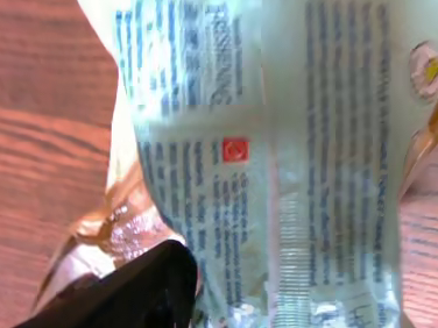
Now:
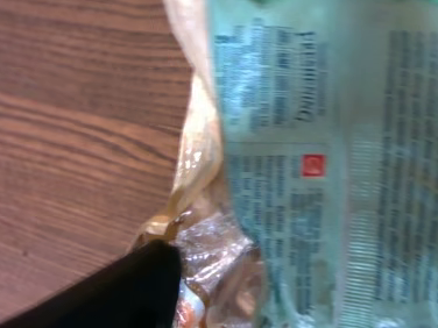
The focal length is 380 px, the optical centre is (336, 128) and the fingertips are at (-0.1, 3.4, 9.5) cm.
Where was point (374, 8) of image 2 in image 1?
out of view
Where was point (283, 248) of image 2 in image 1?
[208, 240]
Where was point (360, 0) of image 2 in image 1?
out of view
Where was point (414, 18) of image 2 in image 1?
out of view
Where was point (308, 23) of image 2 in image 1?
out of view
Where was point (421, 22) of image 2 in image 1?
out of view
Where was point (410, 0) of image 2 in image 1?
out of view
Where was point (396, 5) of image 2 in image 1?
out of view
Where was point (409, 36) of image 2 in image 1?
[326, 7]
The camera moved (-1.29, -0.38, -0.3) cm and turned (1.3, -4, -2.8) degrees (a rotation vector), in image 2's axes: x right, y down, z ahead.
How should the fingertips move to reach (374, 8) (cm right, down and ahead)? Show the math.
Same point in image 1: out of view, so can't triangulate
Depth ≈ 9.7 cm
Right of the camera = (x − centre x) × depth ÷ focal length = (374 − 336) × 9.7 ÷ 380 = 1.0 cm
Down from the camera = (y − centre y) × depth ÷ focal length = (8 − 128) × 9.7 ÷ 380 = -3.1 cm
Offset = (right, down, depth) − fingertips = (1.0, -3.1, 9.7) − (-0.1, 3.4, 9.5) = (1.1, -6.5, 0.2) cm
Would the fingertips close on that exact spot? no
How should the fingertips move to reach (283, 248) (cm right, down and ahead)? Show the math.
Same point in image 1: (208, 240)
Lens distortion: small
Corrected for the turn = (208, 240) rotated by (-1.3, 4, 2.8) degrees = (231, 241)
Disparity in x = 231 − 283 = -52 px
Pixels from centre = 231 − 336 = -105 px
Depth = (focal length × move right − pixels from centre × move ahead) ÷ disparity = (380 × (-1.29) − (-105) × (-0.3)) ÷ (-52) = (-490.2 − 31.5) ÷ (-52) = -521.7 ÷ (-52) = 10.0 cm
Right of the camera = (x − centre x) × depth ÷ focal length = (283 − 336) × 10.0 ÷ 380 = -1.4 cm
Down from the camera = (y − centre y) × depth ÷ focal length = (248 − 128) × 10.0 ÷ 380 = 3.2 cm
Offset = (right, down, depth) − fingertips = (-1.4, 3.2, 10.0) − (-0.1, 3.4, 9.5) = (-1.3, -0.2, 0.5) cm
Would the fingertips close on that exact spot? maybe
